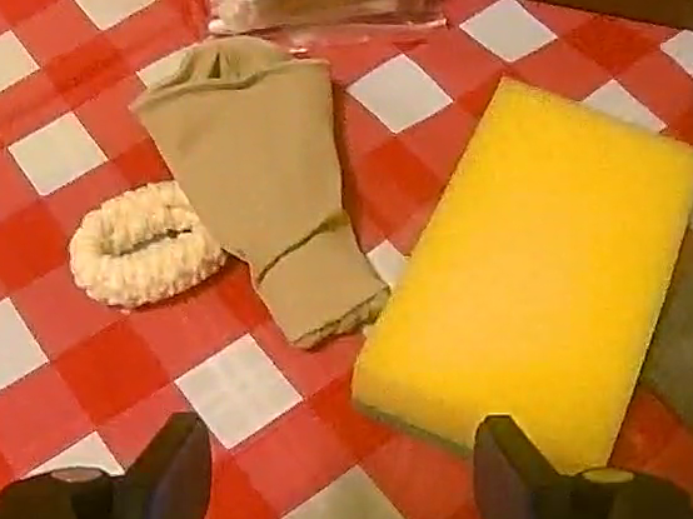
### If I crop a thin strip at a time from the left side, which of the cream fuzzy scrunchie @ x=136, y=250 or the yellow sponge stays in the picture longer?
the yellow sponge

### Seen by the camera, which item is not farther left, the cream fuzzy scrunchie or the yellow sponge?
the yellow sponge

